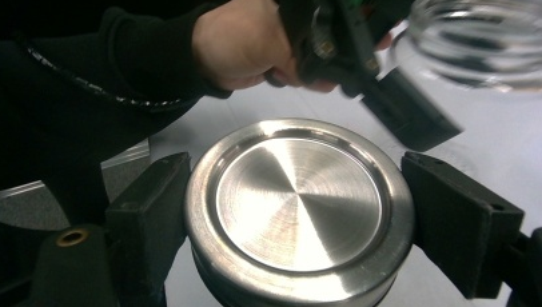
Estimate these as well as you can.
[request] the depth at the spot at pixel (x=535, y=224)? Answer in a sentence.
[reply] The camera is separated from the spot at pixel (x=535, y=224) by 9.4 inches.
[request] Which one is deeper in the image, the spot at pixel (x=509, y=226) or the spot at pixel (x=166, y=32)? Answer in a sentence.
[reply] Ranking the spot at pixel (x=166, y=32) and the spot at pixel (x=509, y=226) by depth, the farther comes out as the spot at pixel (x=166, y=32).
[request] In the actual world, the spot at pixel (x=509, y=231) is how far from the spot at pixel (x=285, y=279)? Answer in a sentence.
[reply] The spot at pixel (x=509, y=231) and the spot at pixel (x=285, y=279) are 2.0 inches apart.
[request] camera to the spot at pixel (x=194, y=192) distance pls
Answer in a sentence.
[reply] The camera is separated from the spot at pixel (x=194, y=192) by 3.3 inches.
